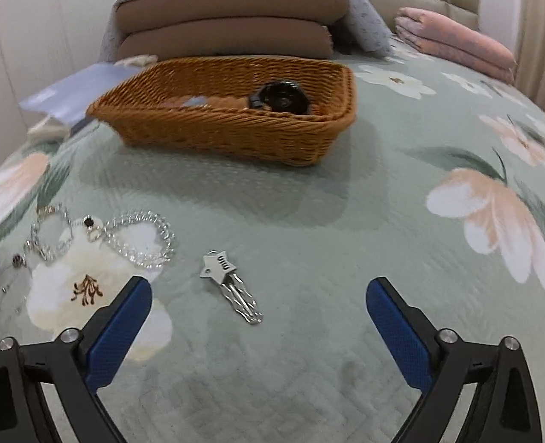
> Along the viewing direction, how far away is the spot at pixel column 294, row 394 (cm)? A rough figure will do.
12
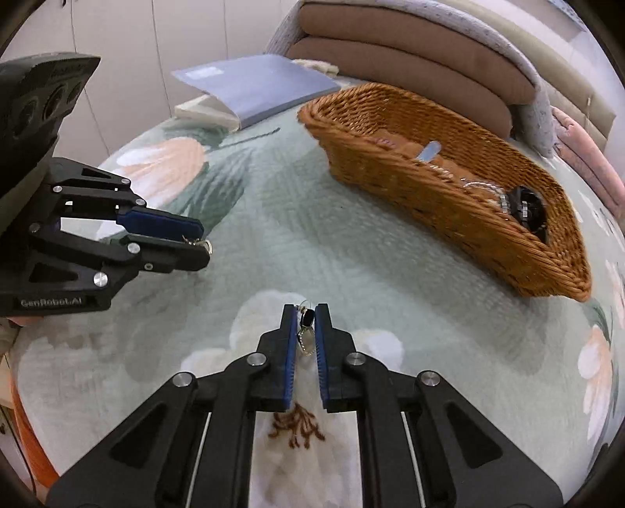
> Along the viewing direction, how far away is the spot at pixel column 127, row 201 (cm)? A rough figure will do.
12
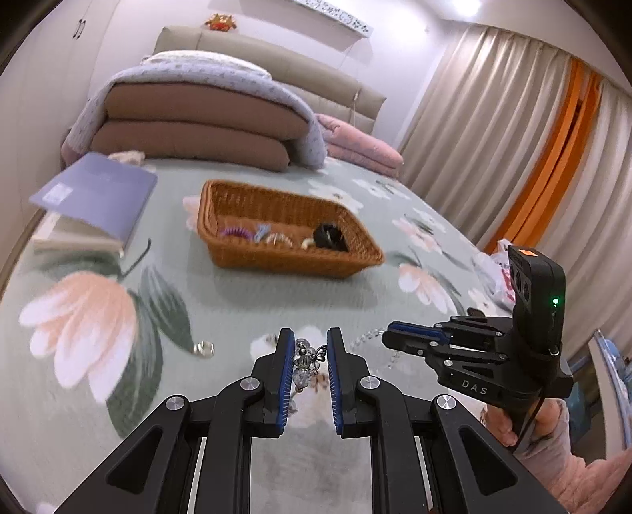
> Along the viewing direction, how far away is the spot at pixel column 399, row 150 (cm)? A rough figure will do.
237
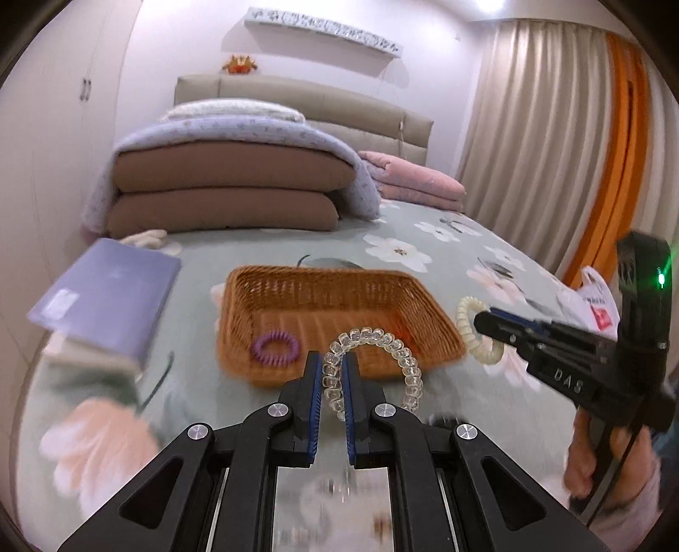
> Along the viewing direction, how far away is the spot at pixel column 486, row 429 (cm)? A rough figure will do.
26
